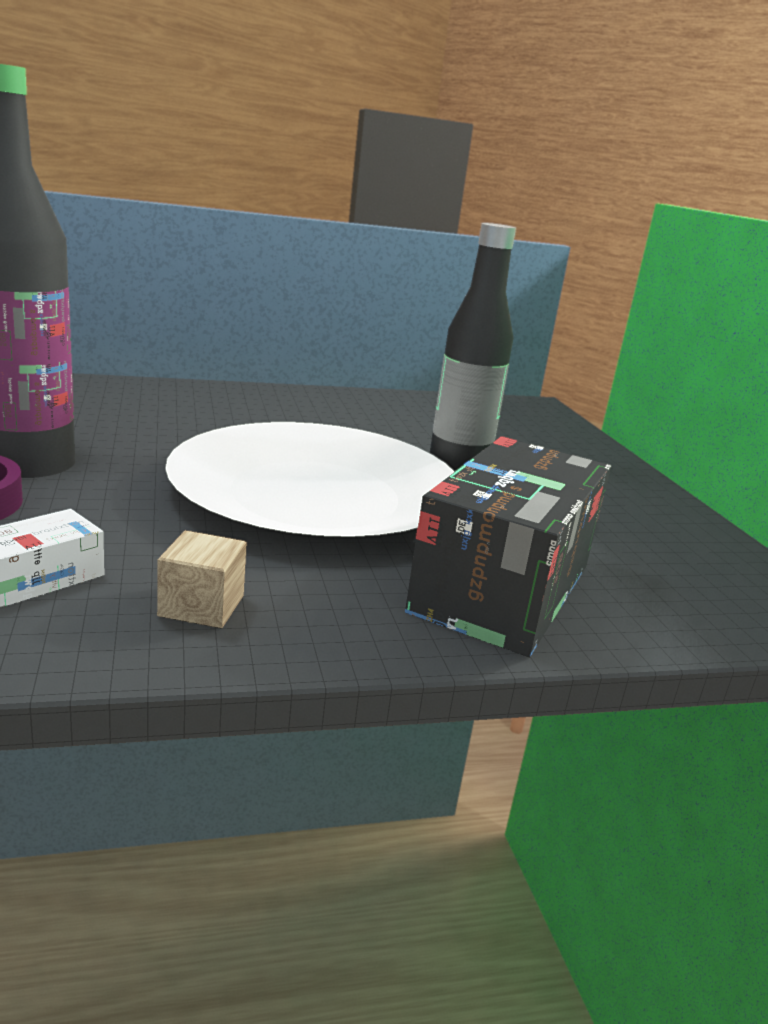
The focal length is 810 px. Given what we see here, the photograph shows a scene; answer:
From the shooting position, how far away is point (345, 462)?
76.3 centimetres

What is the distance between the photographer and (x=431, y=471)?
73.2 cm

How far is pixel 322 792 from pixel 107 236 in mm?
953

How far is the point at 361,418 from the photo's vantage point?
914 millimetres

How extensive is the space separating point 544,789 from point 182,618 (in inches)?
38.99

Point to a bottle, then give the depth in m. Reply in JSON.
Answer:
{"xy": [476, 356], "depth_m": 0.713}

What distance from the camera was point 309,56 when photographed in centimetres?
340.5

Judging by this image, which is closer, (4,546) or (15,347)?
(4,546)

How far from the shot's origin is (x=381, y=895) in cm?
132.0

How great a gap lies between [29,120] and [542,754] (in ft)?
8.33

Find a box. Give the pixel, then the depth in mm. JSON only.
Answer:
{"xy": [505, 542], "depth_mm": 487}

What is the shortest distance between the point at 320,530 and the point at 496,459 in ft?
0.48

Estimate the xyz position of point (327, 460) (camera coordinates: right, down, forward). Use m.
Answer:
(-0.054, -0.049, 0.764)

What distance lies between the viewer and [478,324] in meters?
0.71

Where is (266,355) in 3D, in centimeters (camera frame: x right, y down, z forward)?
(-15.4, -20.5, 105.4)

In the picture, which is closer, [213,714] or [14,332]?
[213,714]

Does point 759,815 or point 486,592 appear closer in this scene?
point 486,592

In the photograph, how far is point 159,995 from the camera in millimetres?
1126

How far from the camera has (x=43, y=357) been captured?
0.63m
